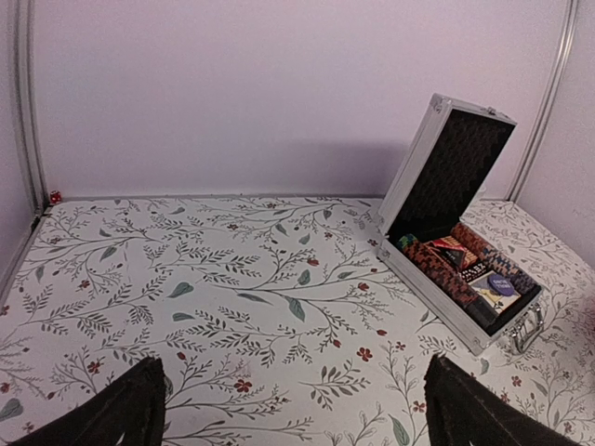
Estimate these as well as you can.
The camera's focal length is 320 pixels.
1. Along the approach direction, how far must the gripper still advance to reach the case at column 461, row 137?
30.6 centimetres
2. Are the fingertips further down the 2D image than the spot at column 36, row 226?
Yes
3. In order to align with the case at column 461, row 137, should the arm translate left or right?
Right
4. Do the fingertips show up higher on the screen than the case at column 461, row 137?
No
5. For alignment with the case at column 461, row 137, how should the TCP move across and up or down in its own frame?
Right by 21.2 centimetres; up by 2.8 centimetres
